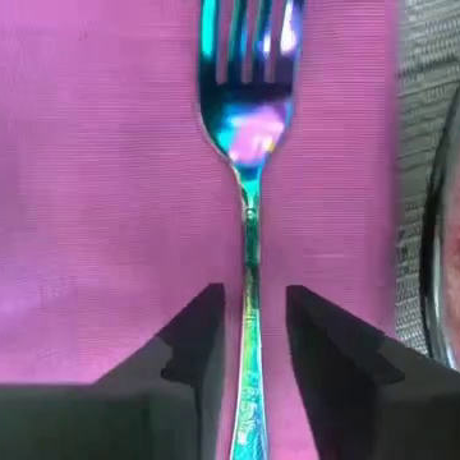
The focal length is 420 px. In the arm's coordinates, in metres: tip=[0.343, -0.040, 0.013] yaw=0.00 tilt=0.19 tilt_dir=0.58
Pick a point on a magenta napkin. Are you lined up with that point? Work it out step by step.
Magenta napkin: pixel (79, 192)
Going straight down, the gripper lands at: (259, 300)
Error right in the picture ~ -0.046 m
Error up in the picture ~ 0.030 m
Picture right, in the arm's axes = (cos(yaw), sin(yaw)) = (cos(0.00), sin(0.00)) = (1.000, 0.000)
Picture up, in the arm's axes = (-sin(yaw), cos(yaw)) = (0.000, 1.000)
Move = error right * picture right + error up * picture up = -0.046 * (1.000, 0.000) + 0.030 * (0.000, 1.000) = (-0.046, 0.030) m
Target = tip + move = (0.343, -0.040) + (-0.046, 0.030) = (0.297, -0.010) m
Distance to move = sqrt((-0.046)**2 + 0.030**2) = 0.055 m
Lined up (within 0.02 m)? 0.055 >= 0.02, so no
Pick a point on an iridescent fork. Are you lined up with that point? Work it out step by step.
Iridescent fork: pixel (251, 122)
Going straight down, the gripper lands at: (259, 300)
Error right in the picture ~ -0.003 m
Error up in the picture ~ 0.047 m
Picture right, in the arm's axes = (cos(yaw), sin(yaw)) = (cos(0.00), sin(0.00)) = (1.000, 0.000)
Picture up, in the arm's axes = (-sin(yaw), cos(yaw)) = (0.000, 1.000)
Move = error right * picture right + error up * picture up = -0.003 * (1.000, 0.000) + 0.047 * (0.000, 1.000) = (-0.003, 0.047) m
Target = tip + move = (0.343, -0.040) + (-0.003, 0.047) = (0.340, 0.007) m
Distance to move = sqrt((-0.003)**2 + 0.047**2) = 0.047 m
Lined up (within 0.02 m)? 0.047 >= 0.02, so no
